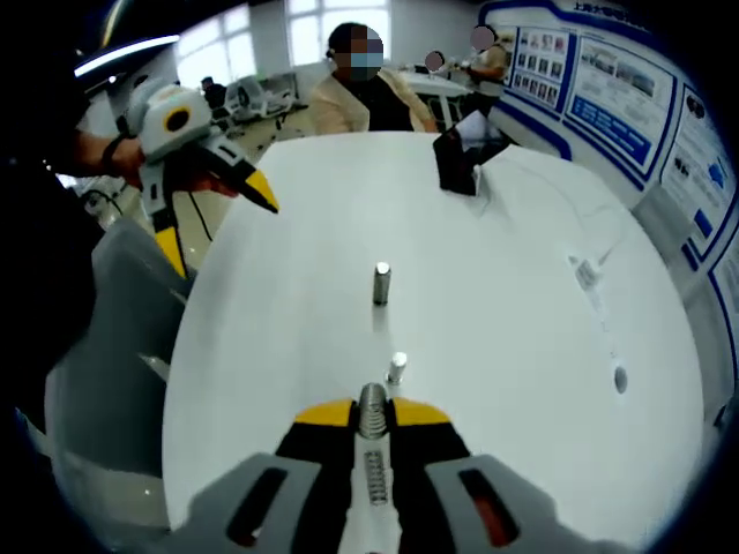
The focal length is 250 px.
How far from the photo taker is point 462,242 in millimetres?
315

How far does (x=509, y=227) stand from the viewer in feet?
1.10

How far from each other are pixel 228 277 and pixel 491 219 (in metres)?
0.40

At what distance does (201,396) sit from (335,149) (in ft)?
1.76

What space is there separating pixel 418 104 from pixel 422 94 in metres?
1.01

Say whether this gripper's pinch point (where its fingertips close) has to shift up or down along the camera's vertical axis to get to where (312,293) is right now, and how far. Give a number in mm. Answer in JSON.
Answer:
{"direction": "up", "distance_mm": 53}

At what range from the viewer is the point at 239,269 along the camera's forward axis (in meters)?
0.29

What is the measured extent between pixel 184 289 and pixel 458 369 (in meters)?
0.37

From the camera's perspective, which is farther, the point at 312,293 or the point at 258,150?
the point at 258,150

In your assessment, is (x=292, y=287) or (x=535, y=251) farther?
(x=535, y=251)

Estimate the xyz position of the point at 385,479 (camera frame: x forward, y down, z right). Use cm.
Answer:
(15.9, 16.6, 1.0)

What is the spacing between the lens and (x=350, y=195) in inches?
14.83

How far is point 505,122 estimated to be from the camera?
2.43 m

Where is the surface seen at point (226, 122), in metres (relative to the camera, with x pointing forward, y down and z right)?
(2.476, -2.398, -2.154)

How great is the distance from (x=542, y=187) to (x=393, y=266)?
44.2 centimetres

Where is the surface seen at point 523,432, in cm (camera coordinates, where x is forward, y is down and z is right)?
(17.3, 14.5, 14.9)

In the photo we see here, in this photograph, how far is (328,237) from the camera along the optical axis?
32.0 cm

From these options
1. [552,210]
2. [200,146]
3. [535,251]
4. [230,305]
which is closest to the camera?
[200,146]

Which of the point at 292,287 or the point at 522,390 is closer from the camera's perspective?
the point at 522,390

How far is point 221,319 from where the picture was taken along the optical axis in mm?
247

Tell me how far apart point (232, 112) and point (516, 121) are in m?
3.81

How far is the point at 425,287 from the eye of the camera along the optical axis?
272 millimetres

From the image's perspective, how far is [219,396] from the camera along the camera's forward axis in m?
0.20

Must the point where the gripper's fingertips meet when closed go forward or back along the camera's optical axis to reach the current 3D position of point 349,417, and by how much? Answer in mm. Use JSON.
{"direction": "back", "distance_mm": 41}

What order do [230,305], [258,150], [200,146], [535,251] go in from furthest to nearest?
1. [258,150]
2. [535,251]
3. [230,305]
4. [200,146]

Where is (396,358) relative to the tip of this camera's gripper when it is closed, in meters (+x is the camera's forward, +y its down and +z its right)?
(0.043, -0.010, 0.013)

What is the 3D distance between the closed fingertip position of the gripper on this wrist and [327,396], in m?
0.10
